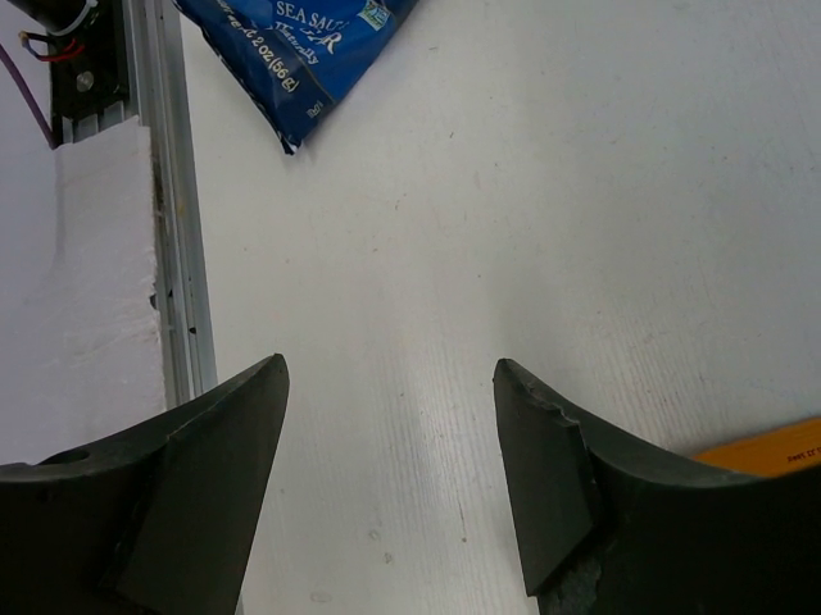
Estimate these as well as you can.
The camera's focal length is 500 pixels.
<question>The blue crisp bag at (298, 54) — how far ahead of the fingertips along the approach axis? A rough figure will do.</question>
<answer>approx. 25 centimetres</answer>
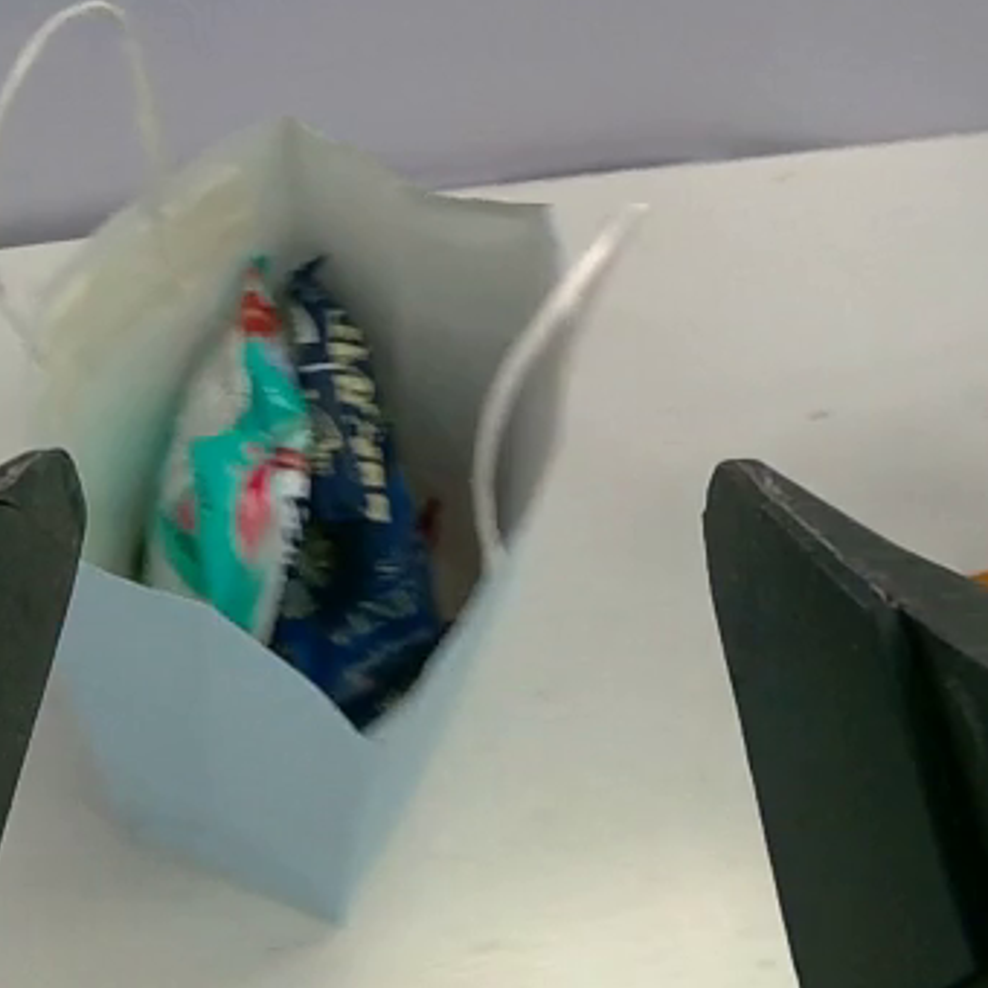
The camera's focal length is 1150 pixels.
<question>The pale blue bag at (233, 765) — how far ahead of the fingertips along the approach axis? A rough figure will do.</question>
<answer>approx. 5 centimetres</answer>
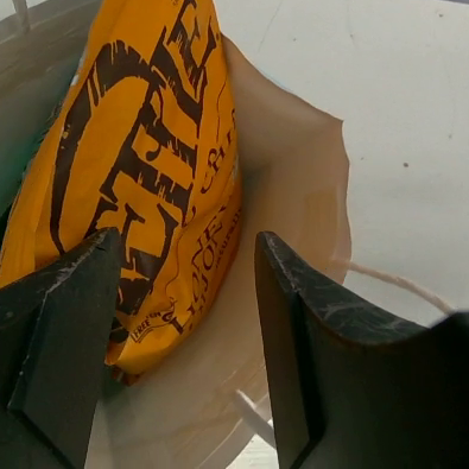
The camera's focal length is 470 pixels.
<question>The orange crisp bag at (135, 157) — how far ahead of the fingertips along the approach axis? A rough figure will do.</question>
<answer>approx. 4 centimetres</answer>
